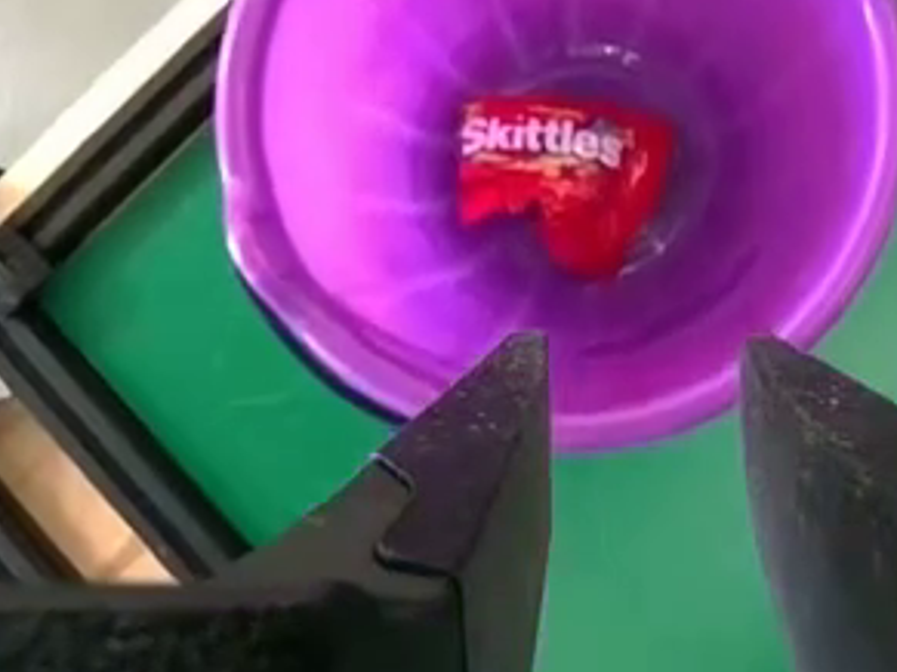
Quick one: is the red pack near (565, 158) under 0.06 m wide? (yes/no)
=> yes
